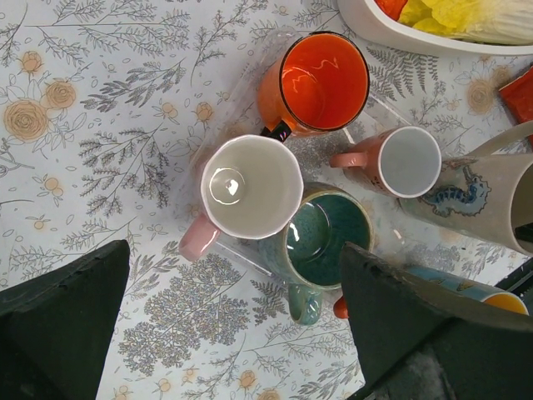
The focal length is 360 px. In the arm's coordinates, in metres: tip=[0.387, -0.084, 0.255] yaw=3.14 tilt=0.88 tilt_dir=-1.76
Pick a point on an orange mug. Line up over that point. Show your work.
Orange mug: pixel (314, 87)
Spot straight below the gripper: (185, 218)
Offset right in the image ~ 0.142 m
Offset up in the image ~ 0.144 m
Image right, in the arm's axes = (cos(yaw), sin(yaw)) = (cos(3.14), sin(3.14)) = (-1.000, 0.002)
Image up, in the arm's axes = (-sin(yaw), cos(yaw)) = (-0.002, -1.000)
Move = offset right * image right + offset up * image up = 0.142 * (-1.000, 0.002) + 0.144 * (-0.002, -1.000) = (-0.142, -0.144) m
New position = tip + move = (0.387, -0.084) + (-0.142, -0.144) = (0.245, -0.228) m
Length of the move = sqrt((-0.142)**2 + (-0.144)**2) = 0.202 m
Already lined up (within 0.02 m)? 0.202 >= 0.02, so no
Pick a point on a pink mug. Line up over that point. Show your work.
Pink mug: pixel (390, 162)
Spot straight below the gripper: (185, 218)
Offset right in the image ~ 0.201 m
Offset up in the image ~ 0.057 m
Image right, in the arm's axes = (cos(yaw), sin(yaw)) = (cos(3.14), sin(3.14)) = (-1.000, 0.002)
Image up, in the arm's axes = (-sin(yaw), cos(yaw)) = (-0.002, -1.000)
Move = offset right * image right + offset up * image up = 0.201 * (-1.000, 0.002) + 0.057 * (-0.002, -1.000) = (-0.201, -0.057) m
New position = tip + move = (0.387, -0.084) + (-0.201, -0.057) = (0.186, -0.141) m
Length of the move = sqrt((-0.201)**2 + (-0.057)**2) = 0.209 m
Already lined up (within 0.02 m)? 0.209 >= 0.02, so no
